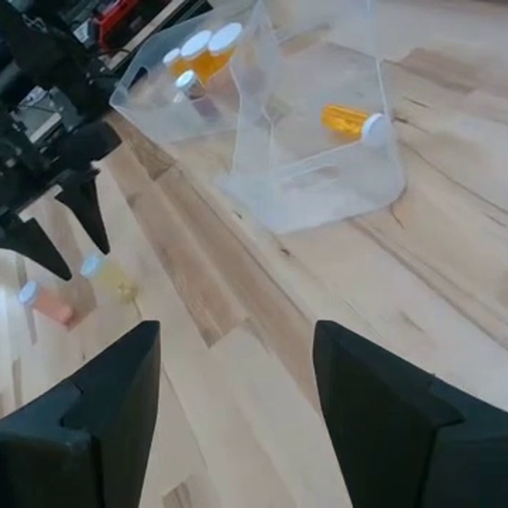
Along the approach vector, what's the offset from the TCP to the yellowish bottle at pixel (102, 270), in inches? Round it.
Roughly 16 in.
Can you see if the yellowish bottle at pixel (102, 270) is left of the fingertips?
yes
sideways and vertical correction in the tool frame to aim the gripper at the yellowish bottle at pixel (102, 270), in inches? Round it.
Left: 5 in, then down: 6 in.
